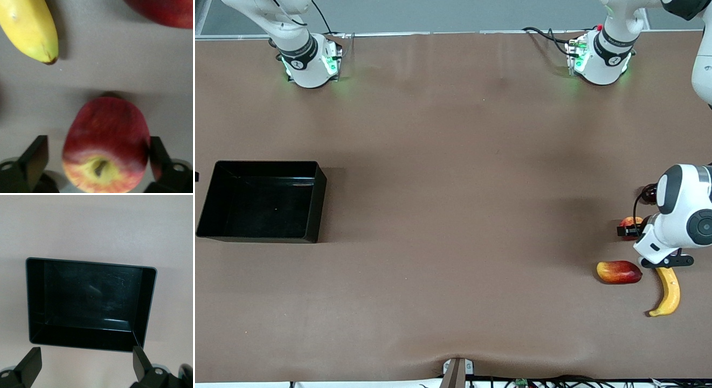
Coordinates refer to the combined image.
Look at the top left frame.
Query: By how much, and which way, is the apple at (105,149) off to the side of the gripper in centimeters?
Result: Right by 0.7 centimetres.
